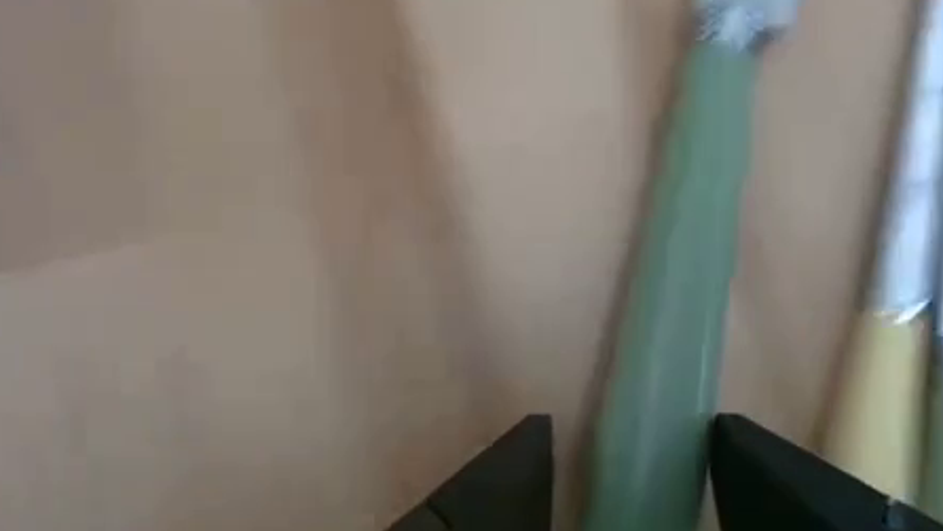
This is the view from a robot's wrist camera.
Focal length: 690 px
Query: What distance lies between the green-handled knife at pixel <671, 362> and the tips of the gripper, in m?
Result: 0.015 meters
